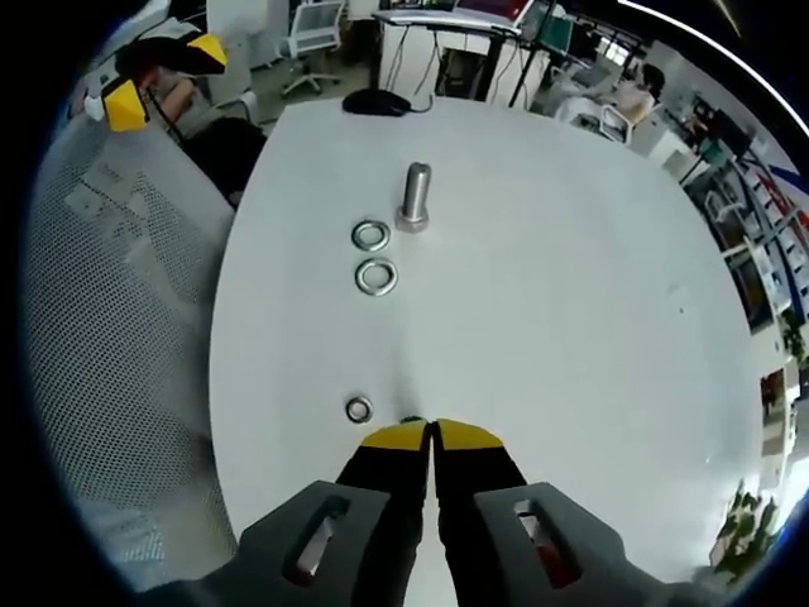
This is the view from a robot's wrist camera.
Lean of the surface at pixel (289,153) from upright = 90°
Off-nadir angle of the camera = 24°
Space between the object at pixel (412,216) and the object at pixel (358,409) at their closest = 15 centimeters
